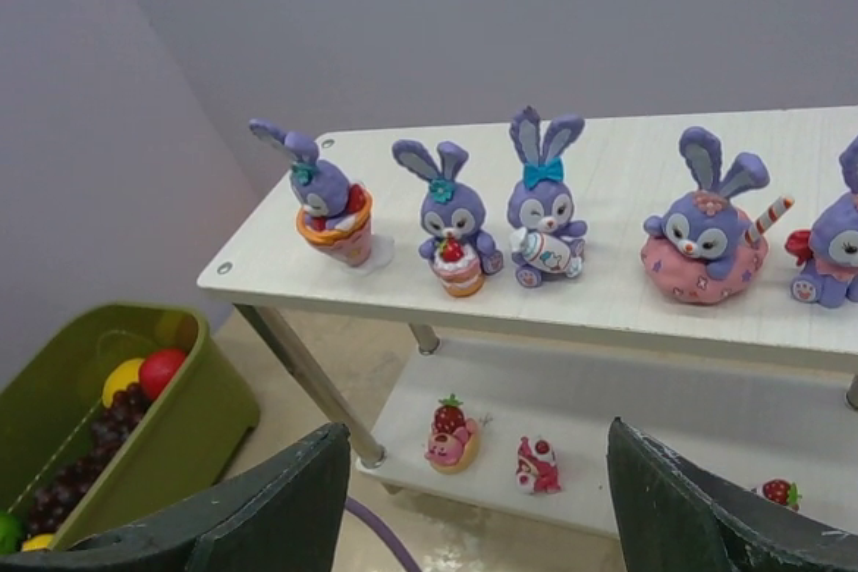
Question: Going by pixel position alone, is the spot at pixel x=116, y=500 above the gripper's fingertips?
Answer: No.

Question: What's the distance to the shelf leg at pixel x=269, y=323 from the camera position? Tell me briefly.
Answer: The depth is 46.1 centimeters.

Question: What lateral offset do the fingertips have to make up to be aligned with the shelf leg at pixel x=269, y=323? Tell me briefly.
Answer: 16.9 centimeters to the left to line up with the shelf leg at pixel x=269, y=323.

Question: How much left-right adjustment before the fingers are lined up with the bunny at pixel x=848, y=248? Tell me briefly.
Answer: 15.7 centimeters to the right, approximately.

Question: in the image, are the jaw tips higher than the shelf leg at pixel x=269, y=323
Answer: No.

